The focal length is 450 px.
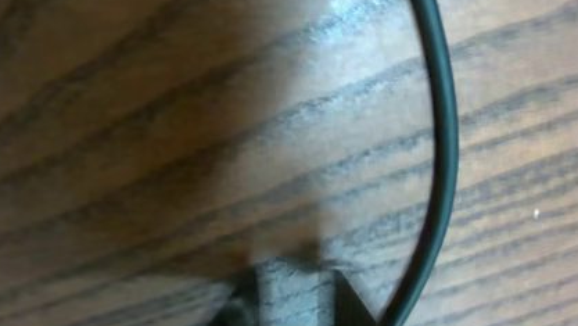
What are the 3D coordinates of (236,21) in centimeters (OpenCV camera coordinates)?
(-1.0, -2.7, 8.6)

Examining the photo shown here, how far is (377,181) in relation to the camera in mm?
100

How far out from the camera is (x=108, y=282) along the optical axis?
0.101 m

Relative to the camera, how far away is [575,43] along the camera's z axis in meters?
0.095

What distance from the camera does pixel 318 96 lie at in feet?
0.303

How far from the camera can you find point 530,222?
0.357 feet

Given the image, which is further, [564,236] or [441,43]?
[564,236]

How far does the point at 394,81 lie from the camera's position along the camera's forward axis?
9.3 centimetres

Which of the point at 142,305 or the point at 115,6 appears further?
the point at 142,305

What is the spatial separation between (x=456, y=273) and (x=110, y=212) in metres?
0.081

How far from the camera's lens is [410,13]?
0.291ft

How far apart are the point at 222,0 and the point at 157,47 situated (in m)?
0.015

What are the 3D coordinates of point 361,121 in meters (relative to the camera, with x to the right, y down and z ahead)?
(0.015, -0.009, 0.095)

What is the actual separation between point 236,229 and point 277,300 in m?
0.021

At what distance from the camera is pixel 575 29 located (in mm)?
94

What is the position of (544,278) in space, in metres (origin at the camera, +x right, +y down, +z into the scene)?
(0.065, 0.029, 0.115)

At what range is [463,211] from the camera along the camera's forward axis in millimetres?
105

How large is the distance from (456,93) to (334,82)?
0.027 metres

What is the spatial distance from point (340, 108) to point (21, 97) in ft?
0.205

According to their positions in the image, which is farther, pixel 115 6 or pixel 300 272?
pixel 300 272
